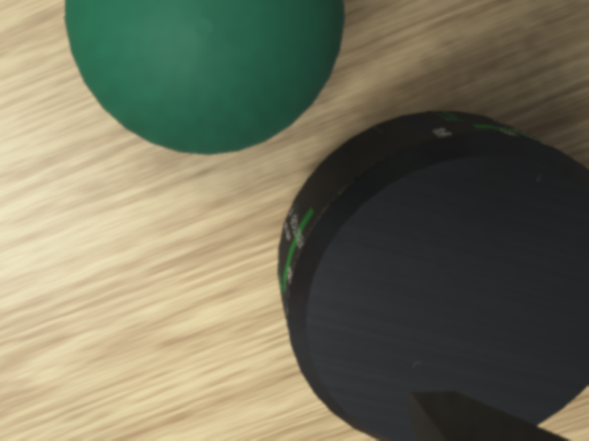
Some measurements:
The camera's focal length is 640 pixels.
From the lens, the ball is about 0.107 m away.
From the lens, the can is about 0.148 m away.
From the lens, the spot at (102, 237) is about 0.179 m away.
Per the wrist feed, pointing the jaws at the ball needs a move up.
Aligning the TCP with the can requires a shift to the right.
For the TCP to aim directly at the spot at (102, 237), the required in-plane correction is 0.025 m to the left and 0.002 m up.
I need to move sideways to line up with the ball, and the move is 0.006 m to the right.
